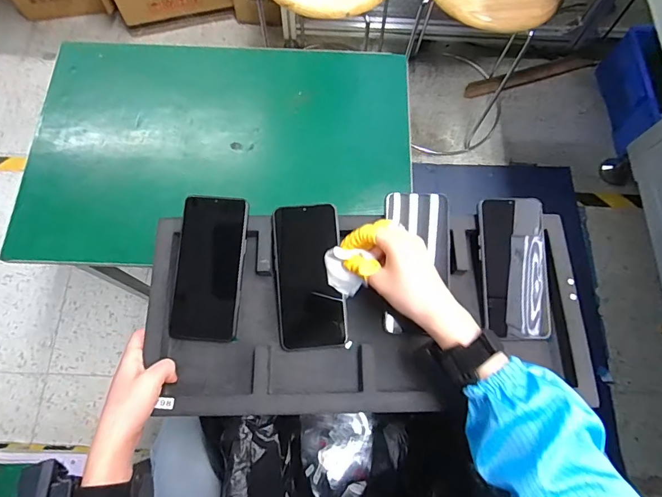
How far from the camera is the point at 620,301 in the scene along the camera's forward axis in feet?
3.84

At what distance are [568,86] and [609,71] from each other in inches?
4.69

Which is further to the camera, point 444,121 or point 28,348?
point 444,121

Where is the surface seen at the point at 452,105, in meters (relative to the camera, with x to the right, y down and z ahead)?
(0.389, -0.459, 1.333)

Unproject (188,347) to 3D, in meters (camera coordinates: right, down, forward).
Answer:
(-0.161, 0.111, 0.466)

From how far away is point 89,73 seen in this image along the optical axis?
0.70 m

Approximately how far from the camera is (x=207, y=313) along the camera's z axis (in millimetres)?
473

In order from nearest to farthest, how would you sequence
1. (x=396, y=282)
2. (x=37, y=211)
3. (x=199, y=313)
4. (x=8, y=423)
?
(x=396, y=282)
(x=199, y=313)
(x=37, y=211)
(x=8, y=423)

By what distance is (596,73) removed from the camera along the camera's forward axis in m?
1.38

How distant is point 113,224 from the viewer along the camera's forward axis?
63.1cm

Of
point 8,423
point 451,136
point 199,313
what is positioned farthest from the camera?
point 451,136

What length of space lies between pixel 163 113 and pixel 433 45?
1.02 metres

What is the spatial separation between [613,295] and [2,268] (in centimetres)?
168.4

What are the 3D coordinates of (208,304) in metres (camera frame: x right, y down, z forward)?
(-0.141, 0.064, 0.474)

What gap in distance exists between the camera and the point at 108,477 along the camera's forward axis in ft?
1.25

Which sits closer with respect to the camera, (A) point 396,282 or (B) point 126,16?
(A) point 396,282

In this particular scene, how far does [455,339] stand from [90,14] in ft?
5.06

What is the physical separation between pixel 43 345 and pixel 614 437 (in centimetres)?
143.0

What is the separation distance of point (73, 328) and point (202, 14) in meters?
1.03

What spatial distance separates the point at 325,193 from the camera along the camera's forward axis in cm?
67.7

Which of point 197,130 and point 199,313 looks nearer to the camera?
point 199,313

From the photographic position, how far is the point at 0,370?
101.2 centimetres

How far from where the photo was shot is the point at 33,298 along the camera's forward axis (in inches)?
41.96
